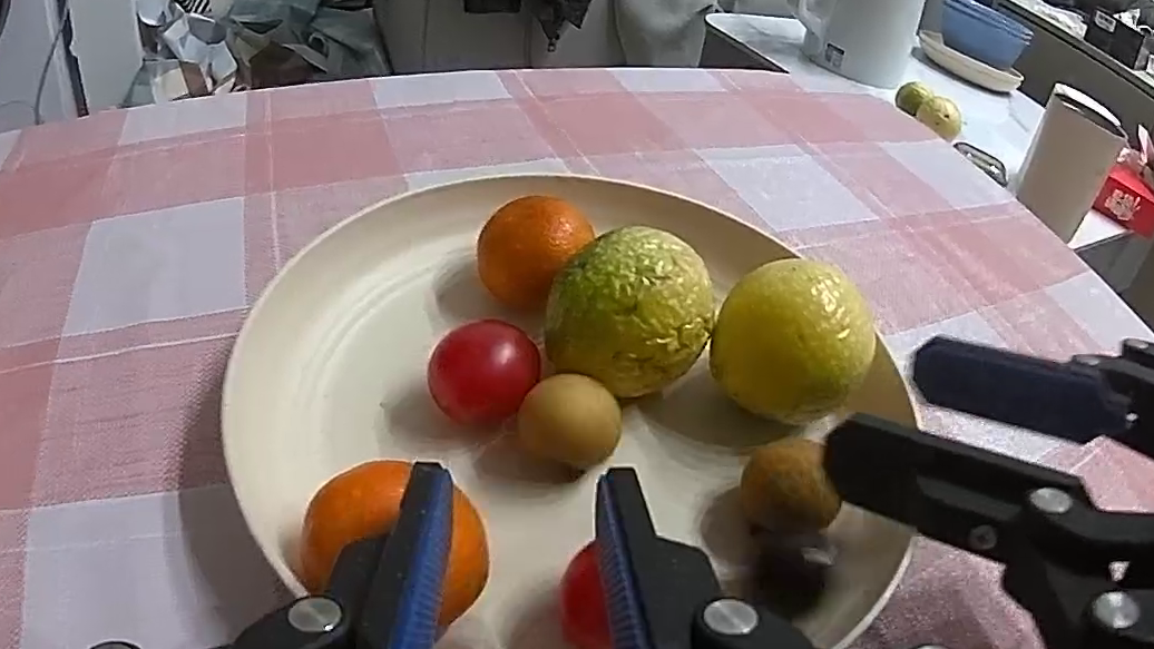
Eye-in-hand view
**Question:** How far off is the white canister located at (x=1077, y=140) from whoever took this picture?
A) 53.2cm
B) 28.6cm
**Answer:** A)

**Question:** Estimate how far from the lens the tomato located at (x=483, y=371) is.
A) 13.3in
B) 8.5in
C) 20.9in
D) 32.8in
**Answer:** B)

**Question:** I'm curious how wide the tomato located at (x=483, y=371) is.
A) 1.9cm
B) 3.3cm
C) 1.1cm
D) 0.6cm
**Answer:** B)

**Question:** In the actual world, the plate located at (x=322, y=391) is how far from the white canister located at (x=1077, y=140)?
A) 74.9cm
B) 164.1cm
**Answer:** A)

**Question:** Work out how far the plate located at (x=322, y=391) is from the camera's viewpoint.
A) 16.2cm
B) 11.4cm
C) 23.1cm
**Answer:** C)

